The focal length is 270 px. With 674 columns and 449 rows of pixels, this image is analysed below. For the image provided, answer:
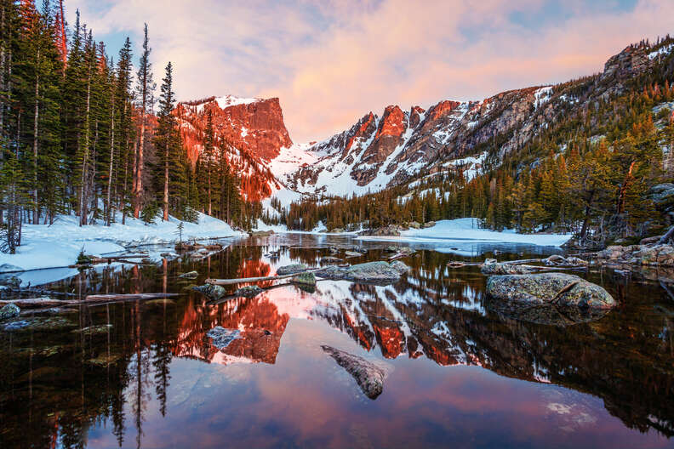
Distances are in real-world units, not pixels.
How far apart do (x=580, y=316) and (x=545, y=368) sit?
4.22m

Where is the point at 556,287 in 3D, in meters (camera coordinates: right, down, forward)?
(7.68, 2.22, 9.41)

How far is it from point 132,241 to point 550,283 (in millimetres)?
29224

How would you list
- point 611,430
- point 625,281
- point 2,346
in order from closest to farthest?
point 611,430 → point 2,346 → point 625,281

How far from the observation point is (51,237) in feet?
56.5

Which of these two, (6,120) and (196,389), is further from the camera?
(6,120)

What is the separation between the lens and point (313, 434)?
134 inches

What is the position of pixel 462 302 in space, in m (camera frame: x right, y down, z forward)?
(4.48, 2.78, 9.59)

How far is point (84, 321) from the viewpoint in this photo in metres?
6.95

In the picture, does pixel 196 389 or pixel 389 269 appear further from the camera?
pixel 389 269

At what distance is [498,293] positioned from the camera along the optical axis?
390 inches

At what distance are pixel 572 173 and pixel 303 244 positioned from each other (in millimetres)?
39929

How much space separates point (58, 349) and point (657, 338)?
42.8ft

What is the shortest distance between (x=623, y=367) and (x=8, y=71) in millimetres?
30801

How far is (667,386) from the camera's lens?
4324 mm

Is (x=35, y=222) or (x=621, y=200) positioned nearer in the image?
(x=35, y=222)

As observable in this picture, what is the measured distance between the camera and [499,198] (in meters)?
69.5

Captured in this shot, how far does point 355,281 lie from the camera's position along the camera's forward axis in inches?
525

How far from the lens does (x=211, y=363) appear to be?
529cm

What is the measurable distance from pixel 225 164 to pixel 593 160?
63.1 m

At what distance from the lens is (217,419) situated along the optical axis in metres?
3.72

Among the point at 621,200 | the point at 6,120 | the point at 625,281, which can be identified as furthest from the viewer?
the point at 621,200

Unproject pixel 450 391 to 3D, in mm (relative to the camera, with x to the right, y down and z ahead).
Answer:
(1887, 2777, 4457)
